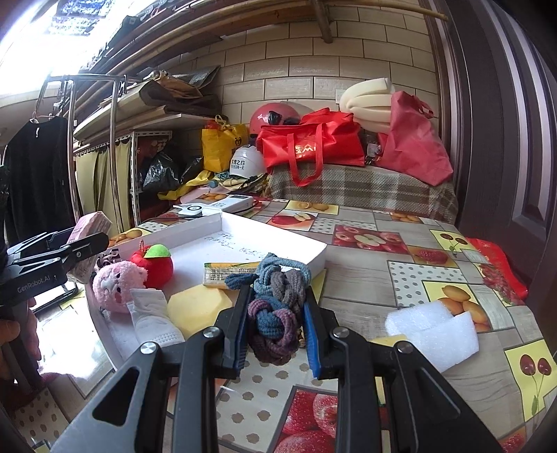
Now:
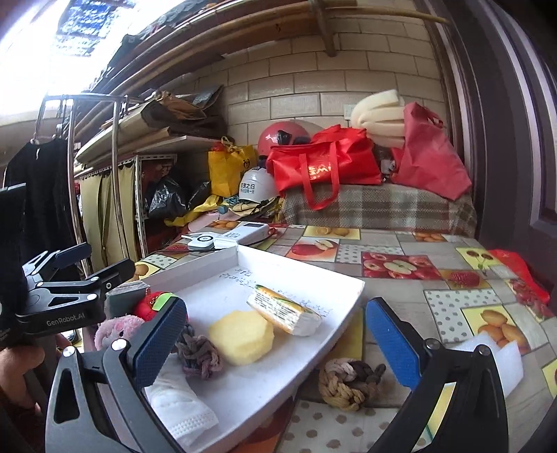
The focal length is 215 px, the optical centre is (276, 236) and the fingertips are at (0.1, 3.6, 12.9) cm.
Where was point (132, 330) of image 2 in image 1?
[127, 271]
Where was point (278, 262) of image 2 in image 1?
[256, 226]
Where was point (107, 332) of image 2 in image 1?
[105, 275]
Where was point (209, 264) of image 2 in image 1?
[195, 228]
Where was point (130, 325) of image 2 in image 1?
[126, 268]
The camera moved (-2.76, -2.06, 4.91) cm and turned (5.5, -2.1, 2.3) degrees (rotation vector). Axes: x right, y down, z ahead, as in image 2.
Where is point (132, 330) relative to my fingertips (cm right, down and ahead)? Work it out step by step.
In image 1: (127, 271)
Lens distortion: too large to triangulate
Depth by eye ≈ 15.2 cm
Right of the camera ≈ -13.4 cm
Down from the camera ≈ 8.7 cm
From the fingertips = (right, down, depth) - fingertips = (-13.4, 8.7, 15.2) - (0.1, 3.6, 12.9) = (-13.5, 5.1, 2.3) cm
Would closing now pinch that exact spot? no
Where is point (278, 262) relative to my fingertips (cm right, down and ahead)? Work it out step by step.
In image 1: (256, 226)
Lens distortion: small
Without the rotation = (256, 226) rotated by (-5.5, 2.1, -2.3) degrees = (264, 247)
Shift in y = 247 - 262 = -15 px
Pixels from centre = 247 - 236 = 11 px
Depth = (focal length · move down - pixels from centre · move ahead) / shift = (215 · (-2.06) - 11 · 4.91) / (-15) = (-442.9 - 54.01) / (-15) = -496.91 / (-15) = 33.1 cm
Right of the camera = (x - centre x) · depth / focal length = (278 - 276) · 33.1 / 215 = 0.3 cm
Down from the camera = (y - centre y) · depth / focal length = (262 - 236) · 33.1 / 215 = 4.0 cm
From the fingertips = (right, down, depth) - fingertips = (0.3, 4.0, 33.1) - (0.1, 3.6, 12.9) = (0.2, 0.4, 20.2) cm
Would closing now pinch that exact spot? no
